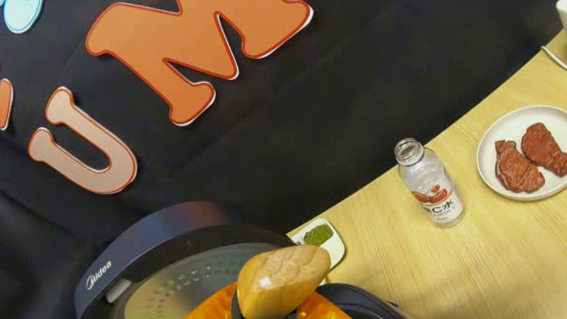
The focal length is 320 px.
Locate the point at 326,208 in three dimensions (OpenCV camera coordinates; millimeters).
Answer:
(117, 149, 804)

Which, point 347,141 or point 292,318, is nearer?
point 292,318

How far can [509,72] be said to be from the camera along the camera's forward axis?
1.893ft

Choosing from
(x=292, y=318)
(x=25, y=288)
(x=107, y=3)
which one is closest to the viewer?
(x=292, y=318)

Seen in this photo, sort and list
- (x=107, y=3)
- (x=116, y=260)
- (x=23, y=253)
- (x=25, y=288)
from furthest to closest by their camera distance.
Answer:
(x=23, y=253) → (x=25, y=288) → (x=107, y=3) → (x=116, y=260)

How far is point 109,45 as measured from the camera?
1.718ft

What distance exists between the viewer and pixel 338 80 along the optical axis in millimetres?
597

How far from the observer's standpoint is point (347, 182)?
75.2 cm

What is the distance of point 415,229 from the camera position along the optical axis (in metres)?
0.52

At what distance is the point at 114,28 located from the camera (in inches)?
19.72

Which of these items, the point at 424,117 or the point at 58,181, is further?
the point at 58,181

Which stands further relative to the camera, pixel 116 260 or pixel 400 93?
pixel 400 93

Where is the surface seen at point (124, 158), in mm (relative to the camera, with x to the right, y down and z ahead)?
(-401, 1, 703)

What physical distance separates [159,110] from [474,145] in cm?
68.0

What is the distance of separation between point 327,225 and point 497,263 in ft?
1.32

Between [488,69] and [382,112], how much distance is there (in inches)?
11.92

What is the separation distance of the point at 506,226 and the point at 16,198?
4.292 feet

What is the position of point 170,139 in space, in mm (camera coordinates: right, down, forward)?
(-259, -51, 670)

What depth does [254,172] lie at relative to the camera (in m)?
0.73

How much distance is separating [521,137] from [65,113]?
39.74 inches

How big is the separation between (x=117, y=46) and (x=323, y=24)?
0.42 meters

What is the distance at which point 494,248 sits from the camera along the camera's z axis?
1.224 feet

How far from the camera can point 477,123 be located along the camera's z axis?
574 mm
